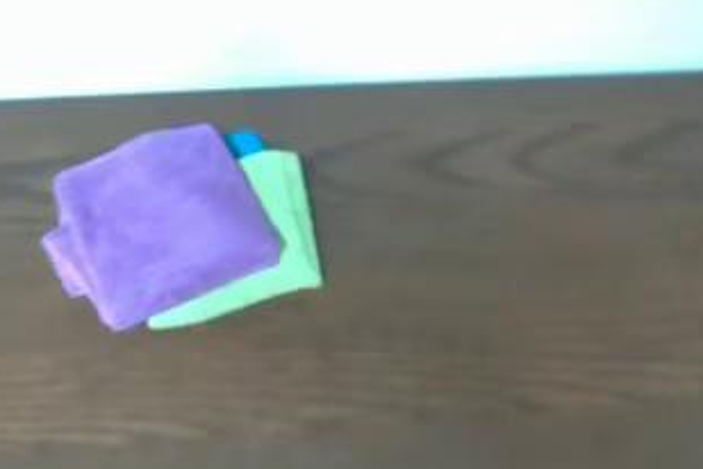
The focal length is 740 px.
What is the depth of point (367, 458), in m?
0.580
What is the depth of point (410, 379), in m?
0.609
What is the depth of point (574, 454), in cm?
58.7
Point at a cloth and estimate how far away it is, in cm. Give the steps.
Position in the image: (162, 233)
Opposite edges: (57, 270), (247, 181)
Apparent size = sqrt((247 - 57)**2 + (270 - 181)**2) = 210 px
True size ~ 16.3 cm
Depth = focal length * true size / apparent size = 740 * 16.3 / 210 = 57.4 cm
